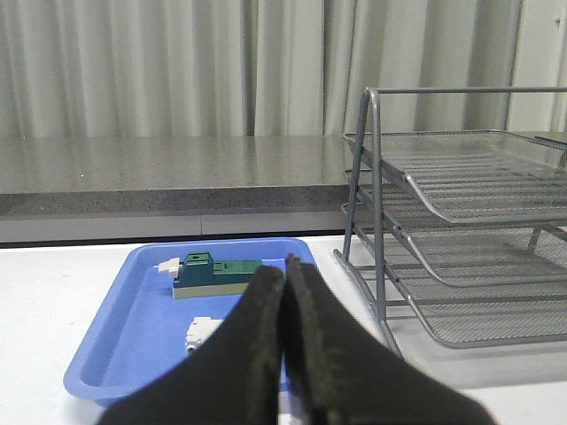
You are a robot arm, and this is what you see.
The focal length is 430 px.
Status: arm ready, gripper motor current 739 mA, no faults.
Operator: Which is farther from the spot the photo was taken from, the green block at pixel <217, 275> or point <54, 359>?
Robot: The green block at pixel <217, 275>.
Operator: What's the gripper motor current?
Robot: 739 mA
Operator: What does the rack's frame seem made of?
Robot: Metal
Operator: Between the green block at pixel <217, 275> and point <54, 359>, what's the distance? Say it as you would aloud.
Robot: One hundred ninety-seven millimetres.
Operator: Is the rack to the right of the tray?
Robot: Yes, the rack stands on the tray's right.
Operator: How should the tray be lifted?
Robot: Grip it by its rim and keep it level so nothing slides out.
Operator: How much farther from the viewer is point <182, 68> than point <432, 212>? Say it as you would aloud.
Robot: One thousand twelve millimetres.
